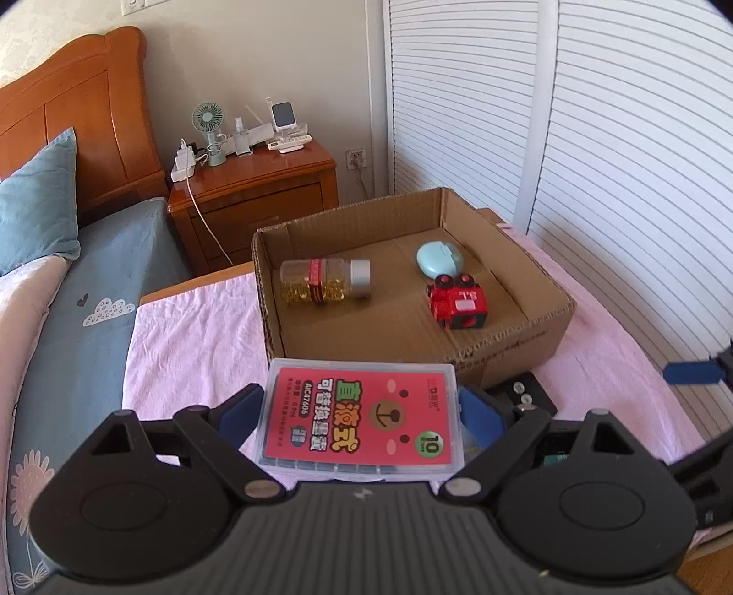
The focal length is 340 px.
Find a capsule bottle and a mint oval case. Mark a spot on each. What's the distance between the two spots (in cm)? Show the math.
Capsule bottle: pixel (325, 285), depth ≈ 33.2 cm
Mint oval case: pixel (439, 260), depth ≈ 36.3 cm
Gap across the image ≈ 12.3 cm
Depth gap = 36.3 - 33.2 = 3.1 cm
Total distance = sqrt(gap across the image^2 + depth gap^2) = sqrt(12.3^2 + 3.1^2) = 12.7 cm
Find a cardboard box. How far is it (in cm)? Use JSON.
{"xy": [518, 339], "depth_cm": 23.8}
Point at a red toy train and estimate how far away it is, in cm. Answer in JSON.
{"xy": [457, 307], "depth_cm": 30.1}
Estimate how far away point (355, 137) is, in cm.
123.4
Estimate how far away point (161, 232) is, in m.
0.742
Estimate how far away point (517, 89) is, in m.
0.560
